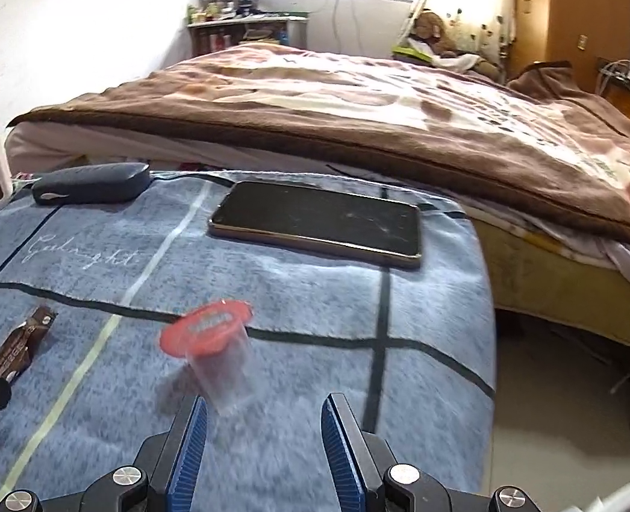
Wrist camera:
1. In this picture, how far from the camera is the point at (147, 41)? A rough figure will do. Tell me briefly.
Estimated at 1767 mm.
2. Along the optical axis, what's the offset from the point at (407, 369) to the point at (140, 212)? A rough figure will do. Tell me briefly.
My estimate is 126 mm.
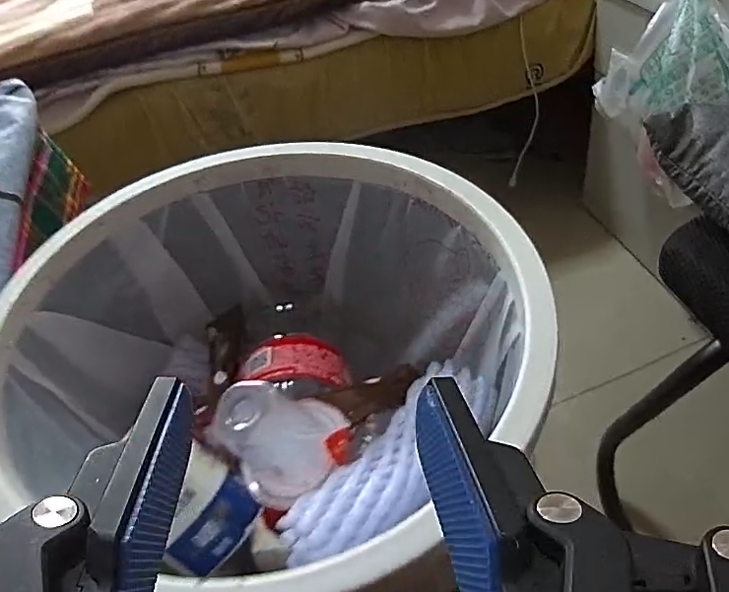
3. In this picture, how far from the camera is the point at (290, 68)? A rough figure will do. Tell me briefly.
Estimated at 765 mm.
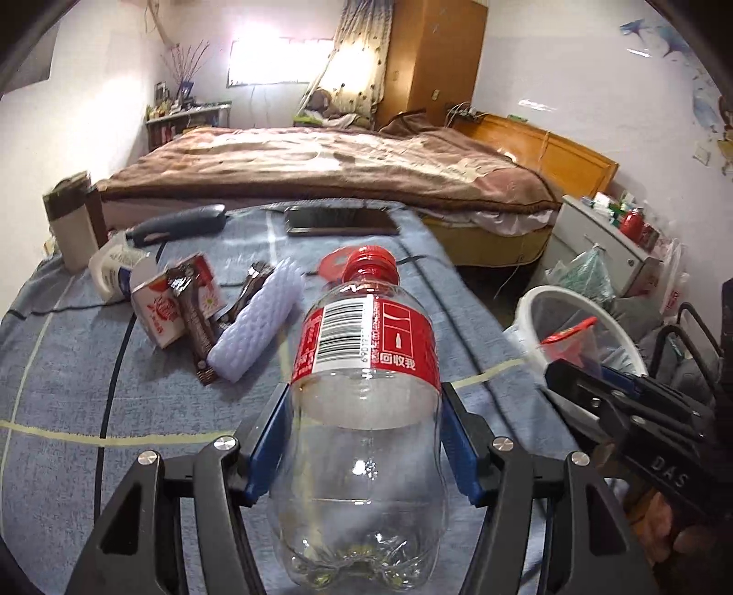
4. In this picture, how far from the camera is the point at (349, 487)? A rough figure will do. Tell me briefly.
Estimated at 69 mm.
